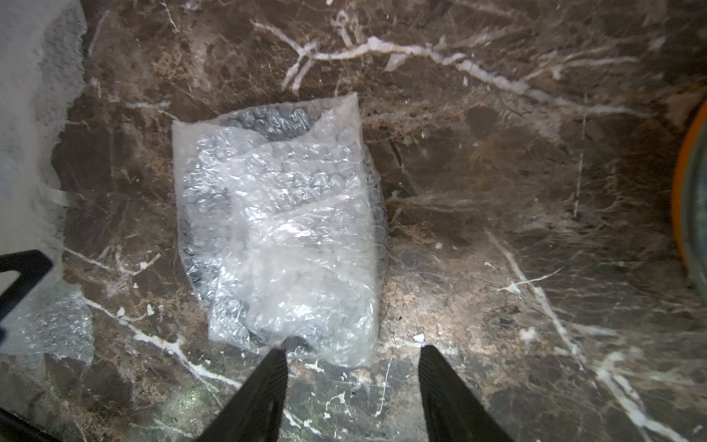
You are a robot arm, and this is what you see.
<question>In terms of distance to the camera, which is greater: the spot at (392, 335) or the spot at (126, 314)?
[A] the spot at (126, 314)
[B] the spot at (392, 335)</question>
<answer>A</answer>
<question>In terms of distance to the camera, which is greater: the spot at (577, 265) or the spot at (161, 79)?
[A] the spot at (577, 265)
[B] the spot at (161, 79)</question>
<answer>B</answer>
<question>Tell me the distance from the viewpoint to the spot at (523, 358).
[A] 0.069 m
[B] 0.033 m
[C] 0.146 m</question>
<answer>C</answer>
